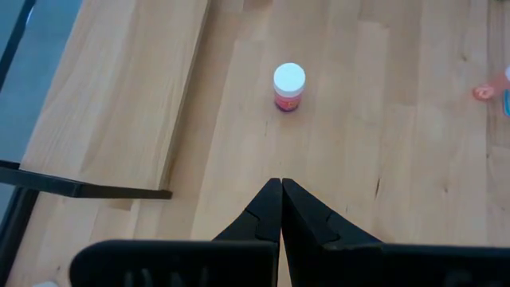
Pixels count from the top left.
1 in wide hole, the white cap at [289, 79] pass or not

no

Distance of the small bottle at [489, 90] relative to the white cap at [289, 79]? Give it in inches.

11.3

